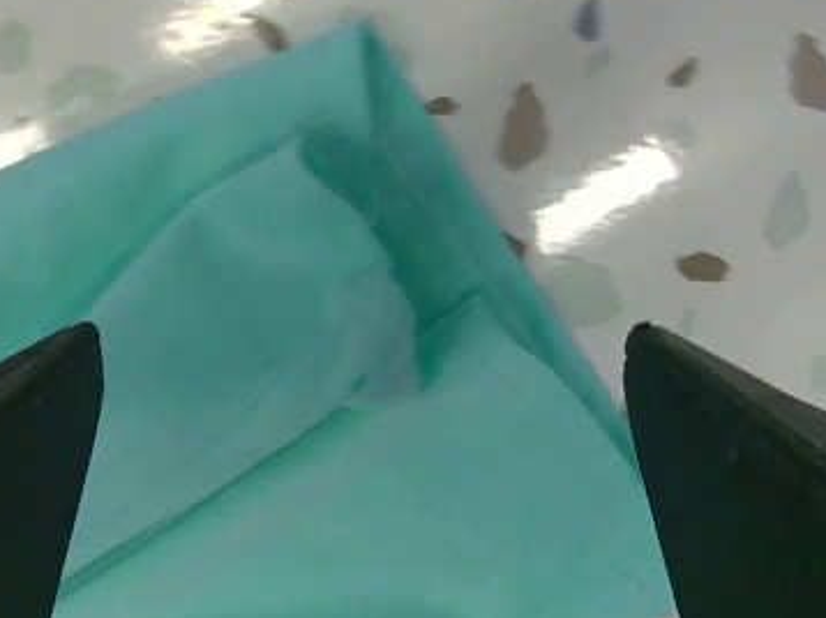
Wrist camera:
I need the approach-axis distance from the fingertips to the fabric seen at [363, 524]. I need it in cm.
2.2 centimeters

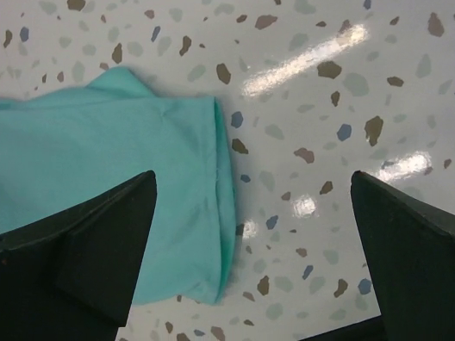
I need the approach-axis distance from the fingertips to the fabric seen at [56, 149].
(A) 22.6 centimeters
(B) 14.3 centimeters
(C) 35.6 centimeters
(B) 14.3 centimeters

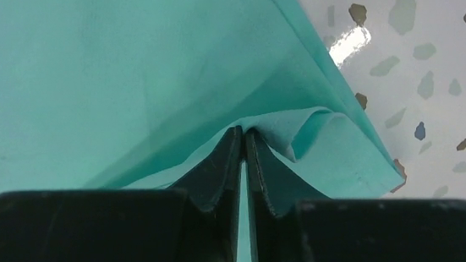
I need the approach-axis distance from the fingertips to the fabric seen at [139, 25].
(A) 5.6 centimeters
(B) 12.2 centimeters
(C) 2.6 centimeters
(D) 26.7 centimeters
(A) 5.6 centimeters

